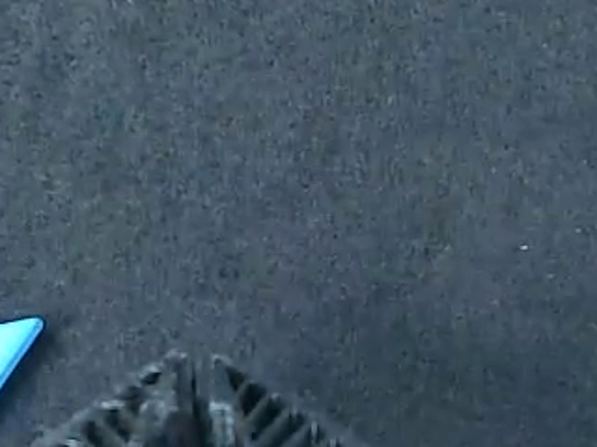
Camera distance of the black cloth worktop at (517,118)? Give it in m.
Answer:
0.174 meters
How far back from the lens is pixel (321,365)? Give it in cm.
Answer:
15.9 centimeters
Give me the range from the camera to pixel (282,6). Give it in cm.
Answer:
17.4 centimeters
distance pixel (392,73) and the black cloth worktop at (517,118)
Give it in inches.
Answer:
1.1 inches
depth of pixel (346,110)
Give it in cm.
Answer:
17.1 centimeters
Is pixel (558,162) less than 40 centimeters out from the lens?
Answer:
Yep
